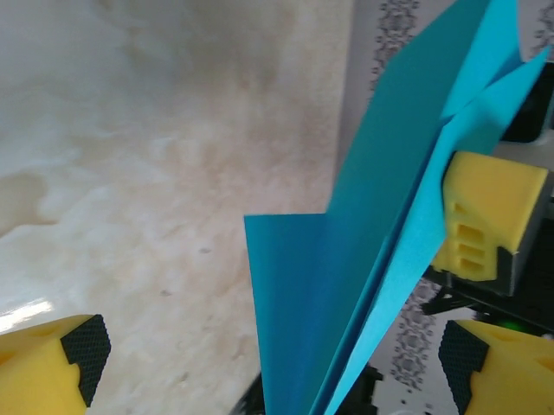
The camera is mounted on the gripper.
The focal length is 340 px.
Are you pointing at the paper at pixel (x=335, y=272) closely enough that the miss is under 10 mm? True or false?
False
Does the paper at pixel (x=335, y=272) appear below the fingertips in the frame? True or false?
False
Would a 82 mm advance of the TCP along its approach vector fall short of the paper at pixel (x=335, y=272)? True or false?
False
